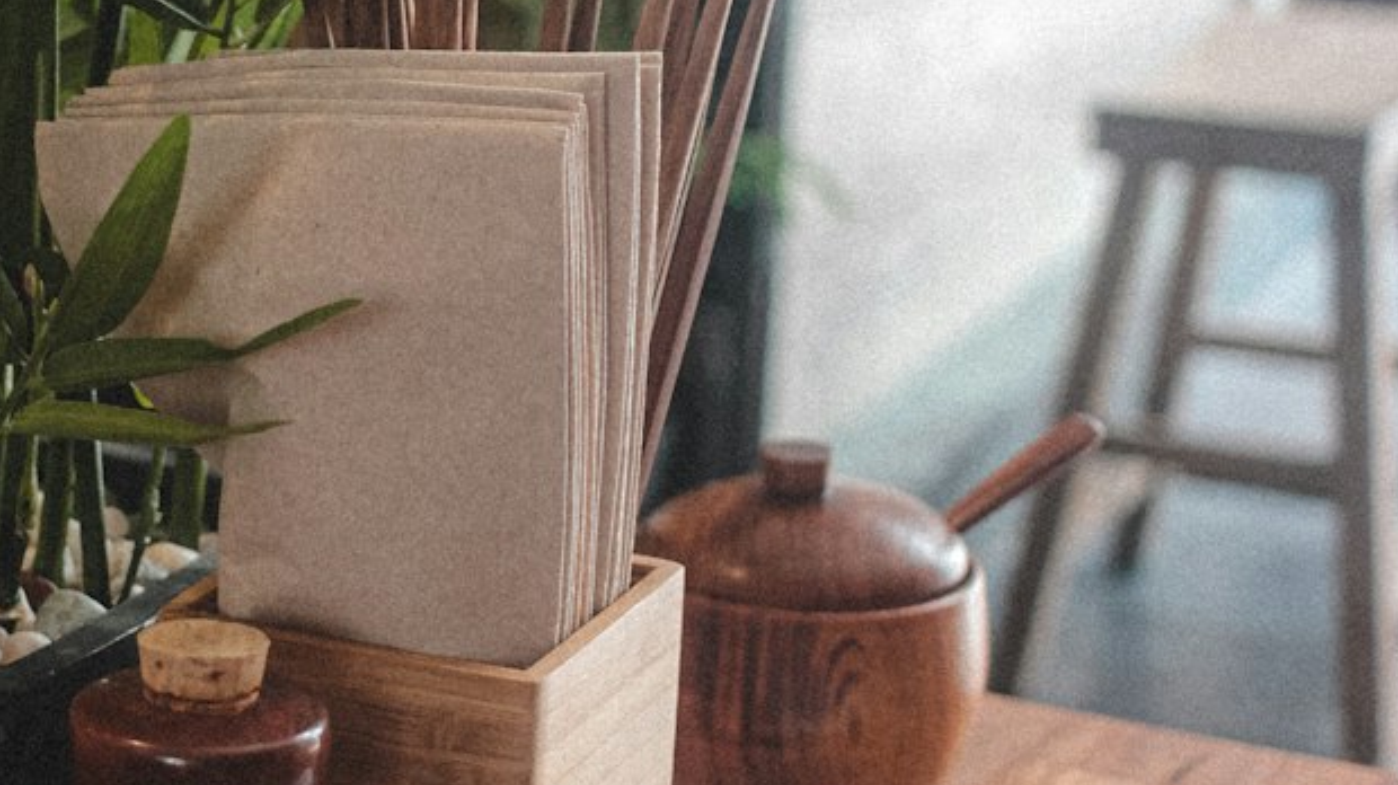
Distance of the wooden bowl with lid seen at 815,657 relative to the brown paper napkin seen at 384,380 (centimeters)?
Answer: About 24.3 cm, straight-line.
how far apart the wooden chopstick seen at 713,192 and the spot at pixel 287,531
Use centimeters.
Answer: That's roughly 15.7 cm.
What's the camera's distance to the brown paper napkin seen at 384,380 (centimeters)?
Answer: 106.0 cm or so.
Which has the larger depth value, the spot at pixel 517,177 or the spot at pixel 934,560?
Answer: The spot at pixel 934,560.
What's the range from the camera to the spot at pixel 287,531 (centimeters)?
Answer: The spot at pixel 287,531 sits about 107.5 cm away.
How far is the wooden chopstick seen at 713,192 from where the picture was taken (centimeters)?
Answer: Around 117.8 cm.
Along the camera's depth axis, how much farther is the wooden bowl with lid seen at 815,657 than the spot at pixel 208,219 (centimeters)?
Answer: Around 20.0 cm deeper.
